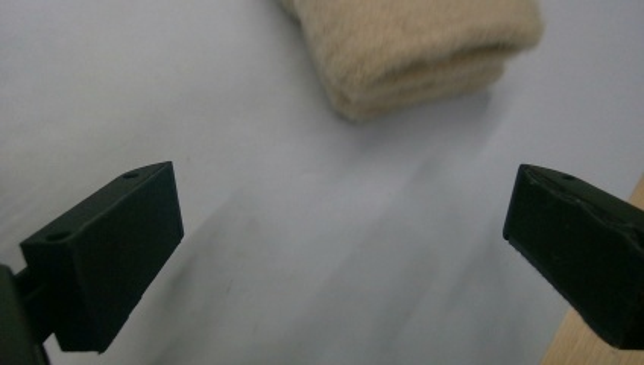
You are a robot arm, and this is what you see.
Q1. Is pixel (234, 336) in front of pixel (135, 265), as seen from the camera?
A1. no

